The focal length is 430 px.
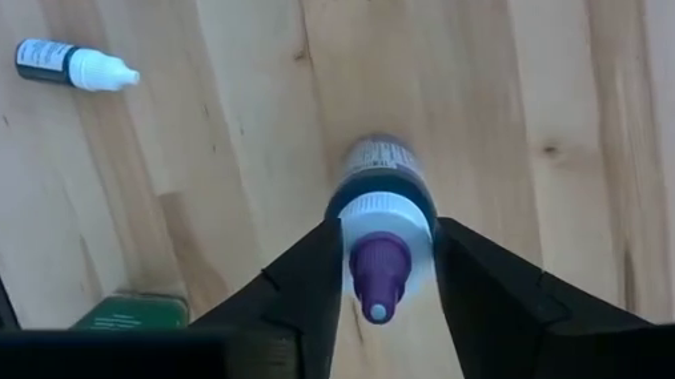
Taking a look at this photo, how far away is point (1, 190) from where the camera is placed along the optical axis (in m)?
0.220

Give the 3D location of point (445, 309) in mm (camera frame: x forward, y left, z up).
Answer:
(97, -24, -27)

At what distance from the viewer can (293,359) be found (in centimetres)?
5.8

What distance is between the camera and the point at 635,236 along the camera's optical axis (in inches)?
7.85

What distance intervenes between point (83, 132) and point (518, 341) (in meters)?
0.213

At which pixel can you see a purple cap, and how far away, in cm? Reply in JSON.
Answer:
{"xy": [374, 279], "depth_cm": 9.5}

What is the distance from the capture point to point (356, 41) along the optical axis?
0.187 meters

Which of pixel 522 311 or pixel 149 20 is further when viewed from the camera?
pixel 149 20

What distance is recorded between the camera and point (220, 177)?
209 mm

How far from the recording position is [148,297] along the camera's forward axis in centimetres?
22.6

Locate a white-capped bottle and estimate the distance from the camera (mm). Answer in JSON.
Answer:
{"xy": [72, 64], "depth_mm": 182}

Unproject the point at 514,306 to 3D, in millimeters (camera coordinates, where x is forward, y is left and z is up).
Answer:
(65, -27, -18)

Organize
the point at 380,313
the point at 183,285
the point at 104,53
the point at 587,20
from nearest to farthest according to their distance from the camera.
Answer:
the point at 380,313, the point at 587,20, the point at 104,53, the point at 183,285

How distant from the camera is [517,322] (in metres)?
0.064

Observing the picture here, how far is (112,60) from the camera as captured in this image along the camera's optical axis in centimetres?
18.7

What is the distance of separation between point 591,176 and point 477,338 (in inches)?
5.92

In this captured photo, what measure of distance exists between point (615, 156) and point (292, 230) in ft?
0.508

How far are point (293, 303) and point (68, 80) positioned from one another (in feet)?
0.569

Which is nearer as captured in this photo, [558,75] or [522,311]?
[522,311]
